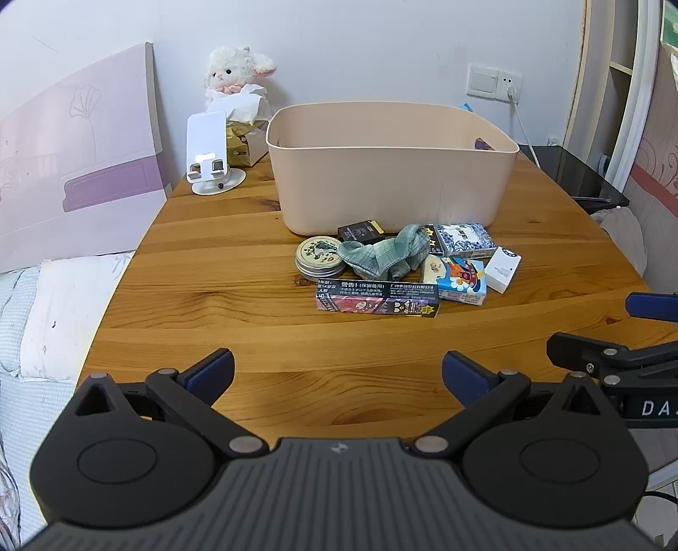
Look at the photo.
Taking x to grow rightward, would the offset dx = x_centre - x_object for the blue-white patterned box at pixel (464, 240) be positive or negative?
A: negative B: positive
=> A
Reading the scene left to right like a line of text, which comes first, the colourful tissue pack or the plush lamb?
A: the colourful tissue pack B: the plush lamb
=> B
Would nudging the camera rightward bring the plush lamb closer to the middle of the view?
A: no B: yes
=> A
